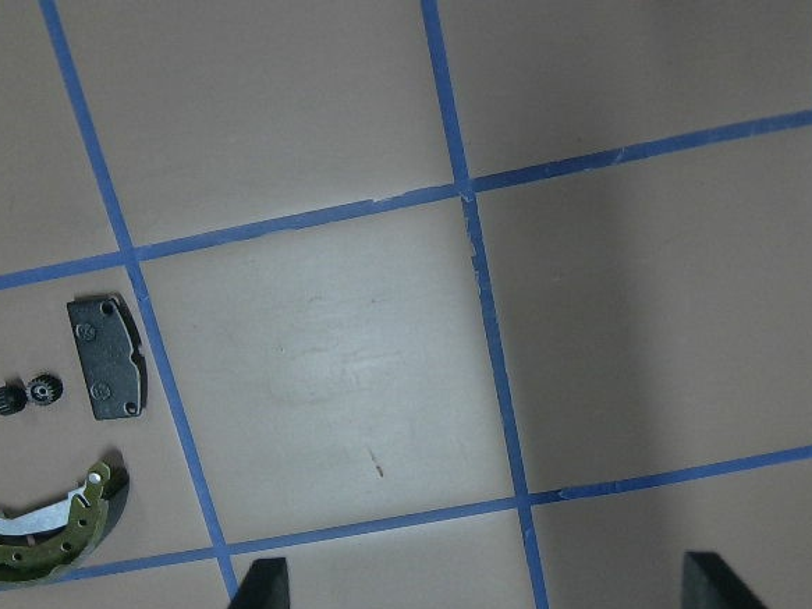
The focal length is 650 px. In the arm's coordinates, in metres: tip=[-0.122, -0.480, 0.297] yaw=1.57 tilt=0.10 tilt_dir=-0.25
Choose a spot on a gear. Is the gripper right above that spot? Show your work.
Gear: pixel (45, 389)
Going straight down, the gripper lands at: (462, 325)
Gap right in the image: about -0.308 m
Gap up in the image: about -0.041 m
Image right, in the arm's axes = (cos(yaw), sin(yaw)) = (cos(1.57), sin(1.57)) = (0.001, 1.000)
Image up, in the arm's axes = (-sin(yaw), cos(yaw)) = (-1.000, 0.001)
Move = gap right * image right + gap up * image up = -0.308 * (0.001, 1.000) + (-0.041) * (-1.000, 0.001) = (0.041, -0.308) m
Goal = tip + move = (-0.122, -0.480) + (0.041, -0.308) = (-0.081, -0.788) m
Distance to move = sqrt(0.041^2 + (-0.308)^2) = 0.311 m
Lined up (within 0.02 m)? 0.311 >= 0.02, so no
